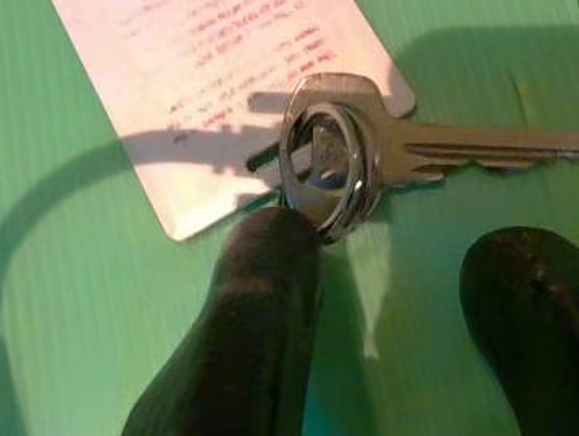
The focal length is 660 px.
Q1. Along the viewing direction, how far away is the white card at 194,16? Answer in millimetres.
A1. 128 mm

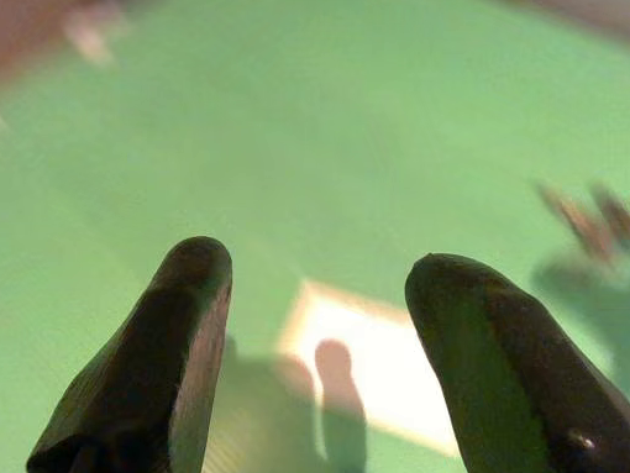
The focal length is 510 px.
Q2. Along the viewing direction, how far away is the spot at 35,273? Answer in millimetres.
A2. 283 mm

